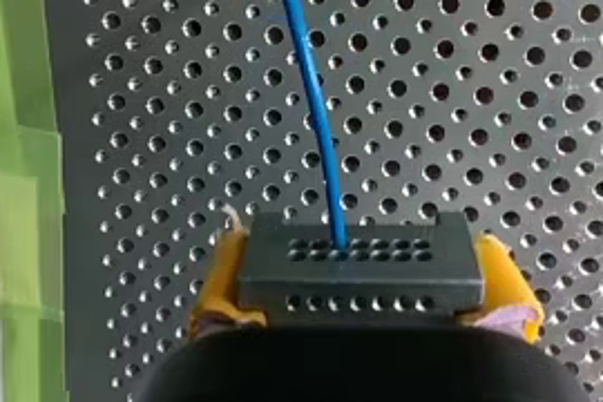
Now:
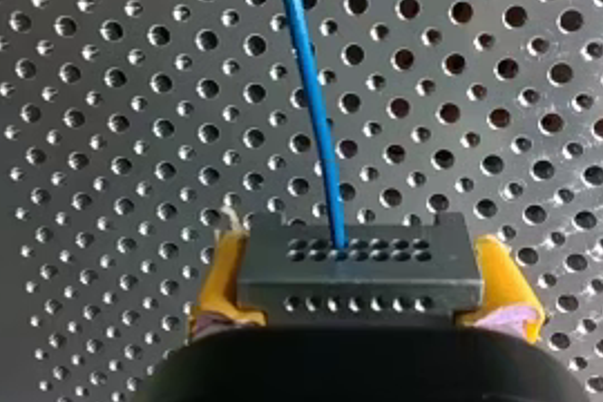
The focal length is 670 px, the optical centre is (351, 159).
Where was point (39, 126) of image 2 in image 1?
[129, 221]
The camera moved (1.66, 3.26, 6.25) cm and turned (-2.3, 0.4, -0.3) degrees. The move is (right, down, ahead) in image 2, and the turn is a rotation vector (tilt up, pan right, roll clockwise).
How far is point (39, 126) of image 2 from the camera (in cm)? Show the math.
In image 1: (129, 221)
Lens distortion: small
Corrected for the turn = (129, 221) rotated by (2.3, -0.4, 0.3) degrees = (124, 193)
Parallax in x = 124 − 39 = 85 px
Pixels from centre = 124 − 351 = -227 px
Depth = (focal length × move right − pixels from centre × move ahead) / parallax = (670 × 1.66 − (-227) × 6.25) / 85 = (1112.2 − (-1418.75)) / 85 = 2530.95 / 85 = 29.8 cm
